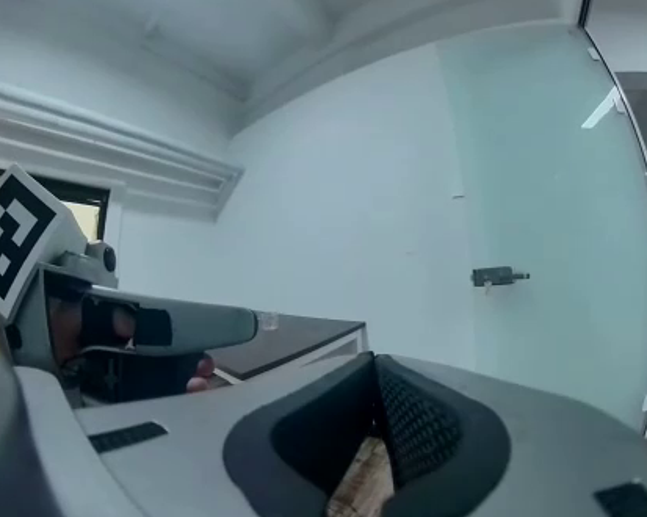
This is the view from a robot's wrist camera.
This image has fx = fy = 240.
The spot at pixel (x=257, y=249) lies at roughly 216 cm from the camera.
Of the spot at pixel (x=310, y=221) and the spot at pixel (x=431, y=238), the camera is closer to the spot at pixel (x=431, y=238).
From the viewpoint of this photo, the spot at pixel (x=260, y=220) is 215 cm away.
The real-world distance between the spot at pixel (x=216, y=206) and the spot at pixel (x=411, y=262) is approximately 228 cm.
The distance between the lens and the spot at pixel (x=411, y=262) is 130 cm.
